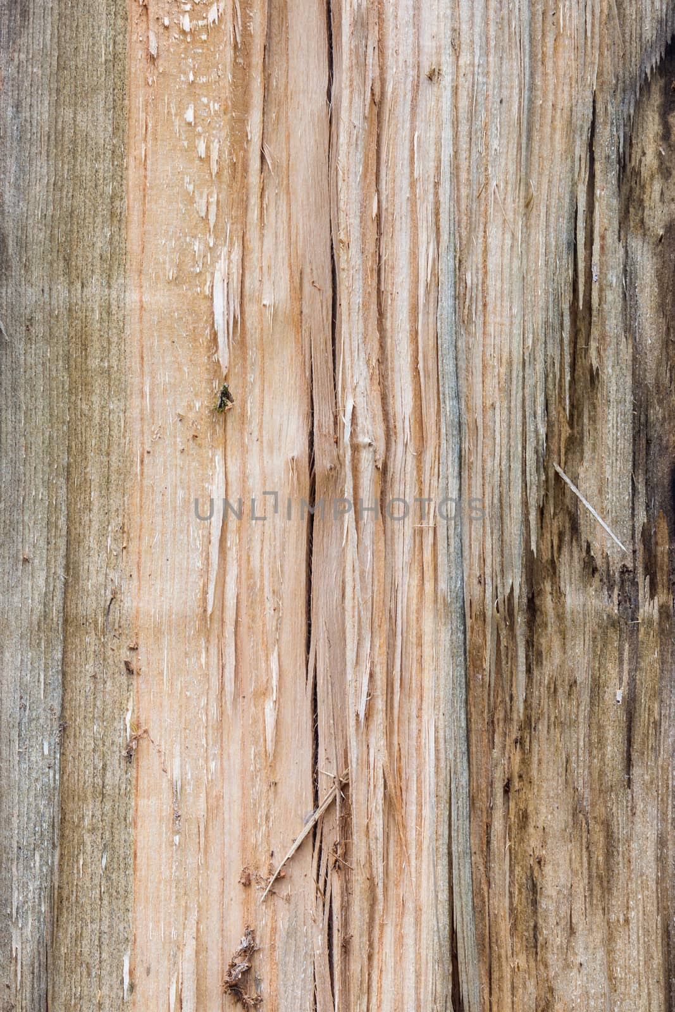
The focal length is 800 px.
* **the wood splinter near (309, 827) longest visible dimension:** 1.6 inches.
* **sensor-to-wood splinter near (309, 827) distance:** 7.9 inches.
